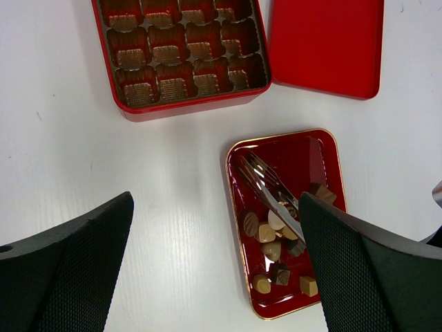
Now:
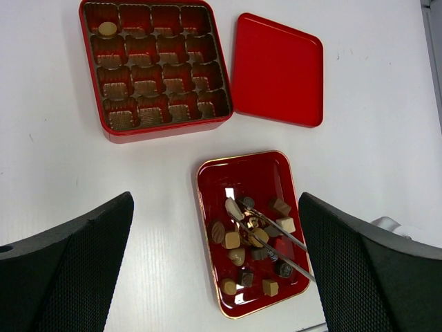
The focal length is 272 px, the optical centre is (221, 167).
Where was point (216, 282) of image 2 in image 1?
[247, 279]
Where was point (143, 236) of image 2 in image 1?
[167, 227]
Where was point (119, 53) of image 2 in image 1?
[135, 12]
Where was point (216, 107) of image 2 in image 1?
[250, 77]
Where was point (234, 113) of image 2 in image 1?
[272, 83]
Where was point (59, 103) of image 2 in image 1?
[69, 75]
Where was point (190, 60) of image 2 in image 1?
[219, 18]
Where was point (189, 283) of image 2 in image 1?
[218, 279]
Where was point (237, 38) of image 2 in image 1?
out of view
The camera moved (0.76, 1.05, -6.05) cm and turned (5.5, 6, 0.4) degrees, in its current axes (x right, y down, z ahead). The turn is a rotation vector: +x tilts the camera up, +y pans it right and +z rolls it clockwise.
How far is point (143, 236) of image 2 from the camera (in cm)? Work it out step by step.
Match in image 1: (167, 227)
Lens distortion: small
Without the rotation = (167, 227) rotated by (-5.5, -6, -0.4) degrees = (135, 258)
Disparity in y = 258 − 236 = 22 px
Pixels from centre = 258 − 167 = 91 px
Depth = (focal length × move down − pixels from centre × move ahead) / disparity = (272 × 1.05 − 91 × (-6.05)) / 22 = (285.6 − (-550.55)) / 22 = 836.15 / 22 = 38.0 cm
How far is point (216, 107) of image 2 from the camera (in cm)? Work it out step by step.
Match in image 1: (250, 77)
Lens distortion: small
Without the rotation = (250, 77) rotated by (-5.5, -6, -0.4) degrees = (220, 105)
Disparity in x = 220 − 216 = 4 px, too small to triangulate
Depth by eye ≈ 42.6 cm
